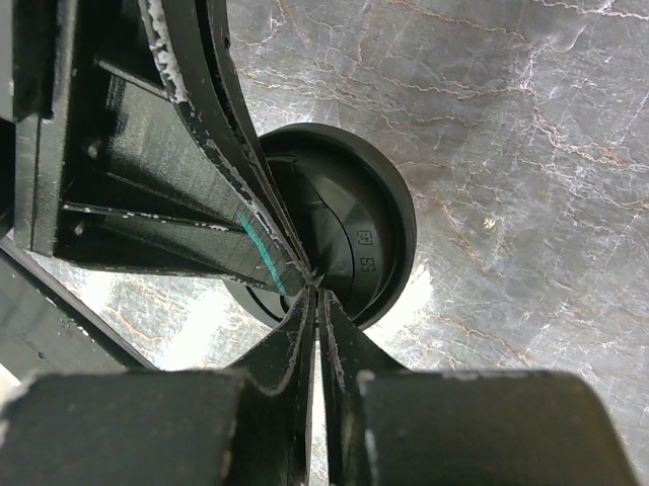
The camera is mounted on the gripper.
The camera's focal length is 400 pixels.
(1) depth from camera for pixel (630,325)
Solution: ~21.4 cm
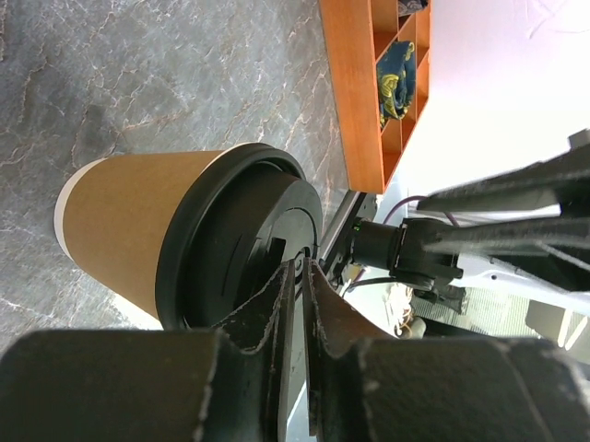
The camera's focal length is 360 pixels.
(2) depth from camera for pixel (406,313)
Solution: ~126.0 cm
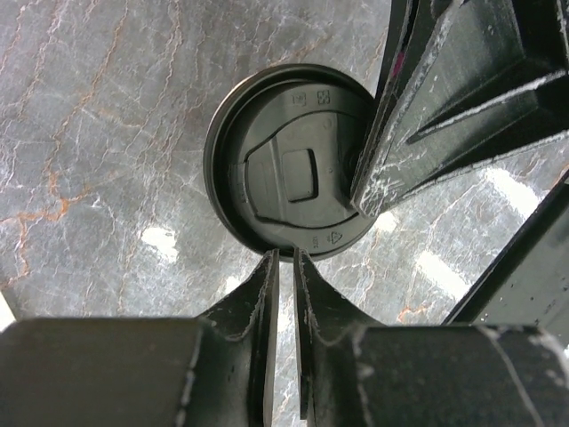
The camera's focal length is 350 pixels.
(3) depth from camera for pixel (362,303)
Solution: ~28.8 cm
